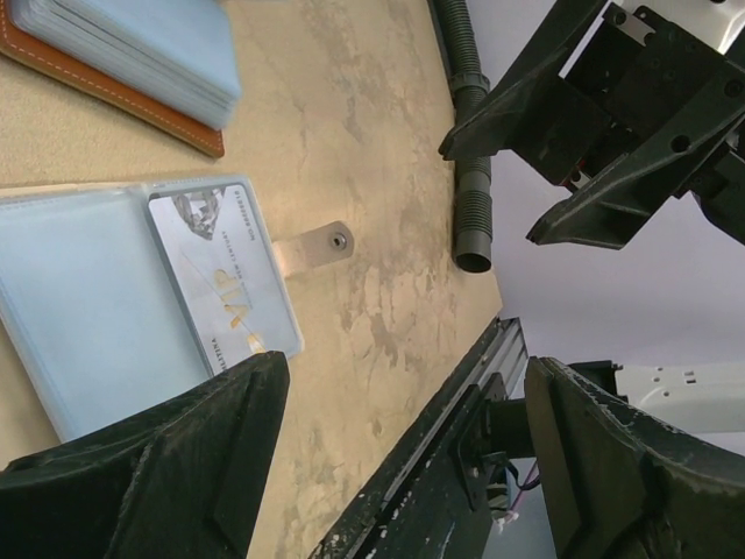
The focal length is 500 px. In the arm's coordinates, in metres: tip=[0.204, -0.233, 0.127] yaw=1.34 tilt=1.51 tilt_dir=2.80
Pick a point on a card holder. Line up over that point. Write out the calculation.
Card holder: pixel (14, 41)
Spot straight below the gripper: (130, 421)
Error right in the picture ≈ -0.098 m
Error up in the picture ≈ 0.100 m
Picture right, in the arm's axes = (cos(yaw), sin(yaw)) = (cos(1.34), sin(1.34)) = (0.229, 0.973)
Picture up, in the arm's axes = (-sin(yaw), cos(yaw)) = (-0.973, 0.229)
Move = error right × picture right + error up × picture up = -0.098 × (0.229, 0.973) + 0.100 × (-0.973, 0.229) = (-0.120, -0.072) m
Goal = tip + move = (0.204, -0.233) + (-0.120, -0.072) = (0.084, -0.305) m
Length of the move = √((-0.120)² + (-0.072)²) = 0.140 m
Already lined up (within 0.02 m)? 0.140 ≥ 0.02, so no
